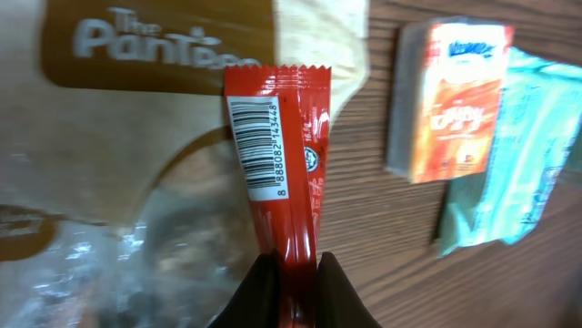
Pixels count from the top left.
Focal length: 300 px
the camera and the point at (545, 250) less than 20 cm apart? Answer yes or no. No.
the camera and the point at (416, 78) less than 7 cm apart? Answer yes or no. No.
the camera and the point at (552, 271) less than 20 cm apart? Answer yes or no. No.
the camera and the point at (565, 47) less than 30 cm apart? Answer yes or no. Yes.
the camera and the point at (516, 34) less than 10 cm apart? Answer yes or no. No.
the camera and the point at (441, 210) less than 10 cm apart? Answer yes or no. No.
